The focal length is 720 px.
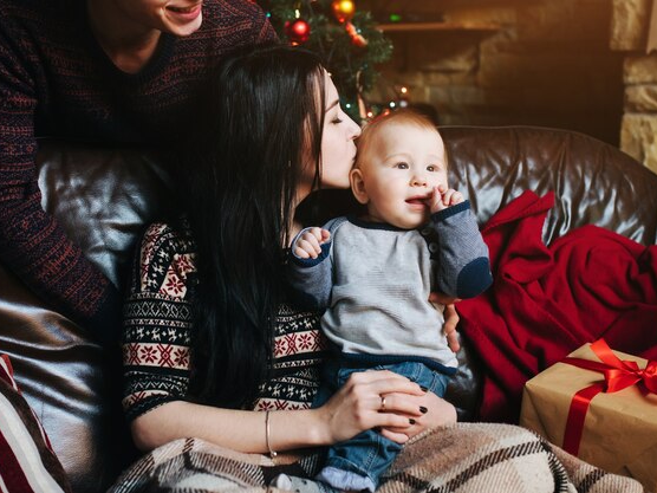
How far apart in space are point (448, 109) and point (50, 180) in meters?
3.15

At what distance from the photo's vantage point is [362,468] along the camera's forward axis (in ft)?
4.09

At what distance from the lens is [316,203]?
1.57 meters

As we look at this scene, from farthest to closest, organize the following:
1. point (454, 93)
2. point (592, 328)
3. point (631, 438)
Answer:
point (454, 93) > point (592, 328) > point (631, 438)

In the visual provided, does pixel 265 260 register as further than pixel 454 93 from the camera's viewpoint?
No

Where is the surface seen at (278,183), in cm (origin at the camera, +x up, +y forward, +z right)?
(12, 136, -10)

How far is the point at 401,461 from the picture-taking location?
1289mm

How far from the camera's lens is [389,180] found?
1361 mm

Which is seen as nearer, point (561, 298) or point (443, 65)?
point (561, 298)

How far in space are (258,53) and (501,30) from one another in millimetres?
3002

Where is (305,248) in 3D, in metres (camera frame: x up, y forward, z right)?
(0.00, 1.32, -0.04)

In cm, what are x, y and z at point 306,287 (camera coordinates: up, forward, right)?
(-8, 135, -4)

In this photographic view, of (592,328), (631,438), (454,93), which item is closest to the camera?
(631,438)

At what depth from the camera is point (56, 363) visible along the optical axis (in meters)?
1.37

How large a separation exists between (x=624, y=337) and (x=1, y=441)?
1.29m

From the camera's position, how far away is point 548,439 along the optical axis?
1.38 metres

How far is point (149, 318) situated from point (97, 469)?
0.33 m

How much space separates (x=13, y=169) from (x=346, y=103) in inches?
59.9

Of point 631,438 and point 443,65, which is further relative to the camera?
point 443,65

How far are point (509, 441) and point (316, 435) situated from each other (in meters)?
0.34

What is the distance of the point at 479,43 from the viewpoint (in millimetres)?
4103

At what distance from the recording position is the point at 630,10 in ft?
9.19

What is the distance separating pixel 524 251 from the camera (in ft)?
5.52
